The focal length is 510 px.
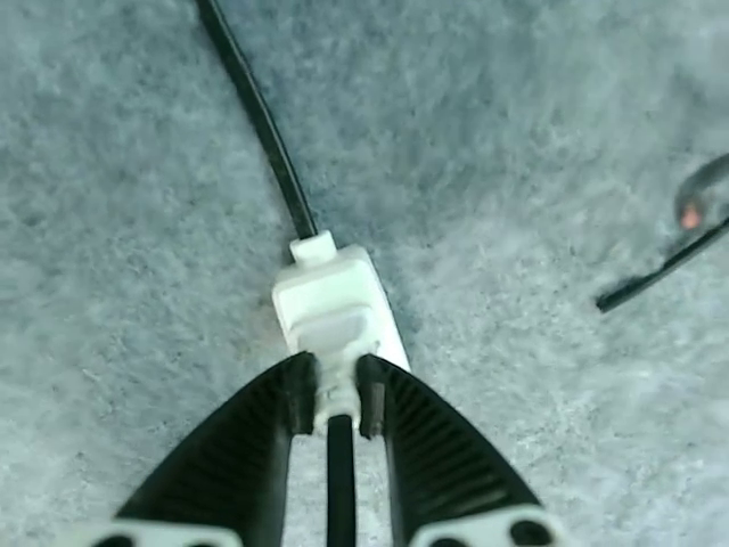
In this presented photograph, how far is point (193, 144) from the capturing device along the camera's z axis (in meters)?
0.12

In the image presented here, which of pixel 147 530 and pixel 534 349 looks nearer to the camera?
pixel 147 530

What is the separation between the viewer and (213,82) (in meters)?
0.11

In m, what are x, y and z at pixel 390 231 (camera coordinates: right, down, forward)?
(0.003, -0.011, 0.128)

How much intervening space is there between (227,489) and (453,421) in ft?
0.14

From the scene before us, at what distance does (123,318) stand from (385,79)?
9.4 cm

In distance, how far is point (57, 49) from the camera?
108mm

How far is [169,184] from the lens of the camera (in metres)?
0.12

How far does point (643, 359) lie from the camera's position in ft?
0.47

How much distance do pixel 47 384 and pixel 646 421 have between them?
6.99 inches

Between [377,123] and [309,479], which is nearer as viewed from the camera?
[377,123]

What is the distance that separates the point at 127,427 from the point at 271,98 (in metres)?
0.11

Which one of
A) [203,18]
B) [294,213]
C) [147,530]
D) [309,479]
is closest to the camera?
[147,530]

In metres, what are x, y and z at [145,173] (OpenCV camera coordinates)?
(-0.055, -0.024, 0.121)

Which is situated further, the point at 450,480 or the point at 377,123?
the point at 377,123

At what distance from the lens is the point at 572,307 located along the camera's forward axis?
135 millimetres

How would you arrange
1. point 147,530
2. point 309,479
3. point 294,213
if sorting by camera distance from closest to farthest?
point 147,530
point 294,213
point 309,479

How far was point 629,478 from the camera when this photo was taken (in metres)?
0.16

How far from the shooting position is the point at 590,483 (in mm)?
166

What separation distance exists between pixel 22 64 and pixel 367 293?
0.09 metres

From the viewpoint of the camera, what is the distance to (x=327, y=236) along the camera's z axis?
0.420 ft

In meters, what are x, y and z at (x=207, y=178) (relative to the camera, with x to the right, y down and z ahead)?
(-0.040, -0.023, 0.121)

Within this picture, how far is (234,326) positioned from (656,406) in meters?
0.12
